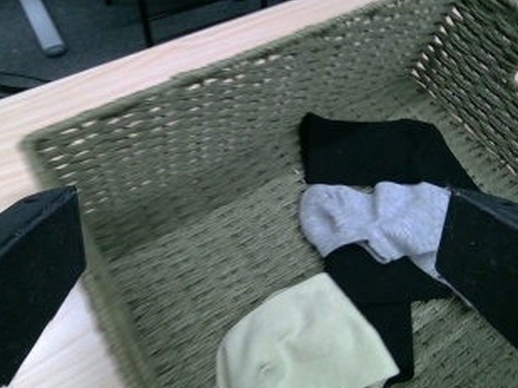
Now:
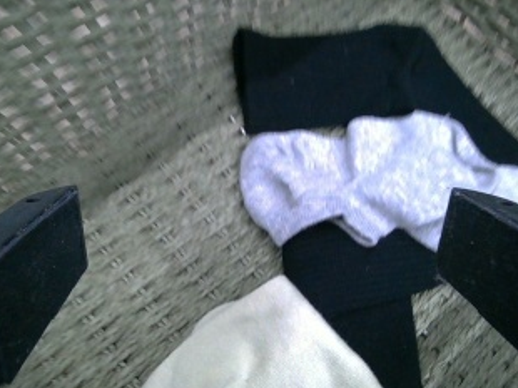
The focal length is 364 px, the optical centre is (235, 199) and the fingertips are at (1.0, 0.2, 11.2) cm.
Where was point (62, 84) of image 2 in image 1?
[202, 137]
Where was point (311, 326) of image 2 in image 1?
[343, 304]
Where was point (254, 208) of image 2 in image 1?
[309, 230]
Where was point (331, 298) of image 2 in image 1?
[356, 294]
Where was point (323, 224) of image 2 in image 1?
[354, 245]
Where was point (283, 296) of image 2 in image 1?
[326, 284]
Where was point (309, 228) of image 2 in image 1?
[345, 246]
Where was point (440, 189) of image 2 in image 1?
[434, 233]
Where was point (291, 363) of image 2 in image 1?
[328, 325]
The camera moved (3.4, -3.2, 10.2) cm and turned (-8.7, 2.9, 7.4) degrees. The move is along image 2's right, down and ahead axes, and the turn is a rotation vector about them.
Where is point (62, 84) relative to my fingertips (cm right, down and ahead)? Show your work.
Match in image 1: (202, 137)
Lens distortion: small
Without the rotation = (202, 137) rotated by (8.7, -2.9, -7.4) degrees = (170, 84)
Shift in x = 170 - 62 = 108 px
Pixels from centre = 170 - 235 = -65 px
Depth = (focal length × move right - pixels from centre × move ahead) / shift = (364 × 3.4 - (-65) × 10.2) / 108 = (1237.6 - (-663)) / 108 = 1900.6 / 108 = 17.6 cm
Right of the camera = (x - centre x) × depth / focal length = (62 - 235) × 17.6 / 364 = -8.4 cm
Down from the camera = (y - centre y) × depth / focal length = (84 - 199) × 17.6 / 364 = -5.6 cm
Offset = (right, down, depth) - fingertips = (-8.4, -5.6, 17.6) - (1.0, 0.2, 11.2) = (-9.4, -5.8, 6.4) cm
Between the fingers? no
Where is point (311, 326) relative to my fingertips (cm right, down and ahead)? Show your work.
Match in image 1: (343, 304)
Lens distortion: small
Without the rotation = (343, 304) rotated by (8.7, -2.9, -7.4) degrees = (329, 232)
Shift in y = 232 - 326 = -94 px
Pixels from centre = 232 - 199 = 33 px
Depth = (focal length × move down - pixels from centre × move ahead) / shift = (364 × (-3.2) - 33 × 10.2) / (-94) = (-1164.8 - 336.6) / (-94) = -1501.4 / (-94) = 16.0 cm
Right of the camera = (x - centre x) × depth / focal length = (311 - 235) × 16.0 / 364 = 3.3 cm
Down from the camera = (y - centre y) × depth / focal length = (326 - 199) × 16.0 / 364 = 5.6 cm
Offset = (right, down, depth) - fingertips = (3.3, 5.6, 16.0) - (1.0, 0.2, 11.2) = (2.3, 5.4, 4.8) cm
Between the fingers? no
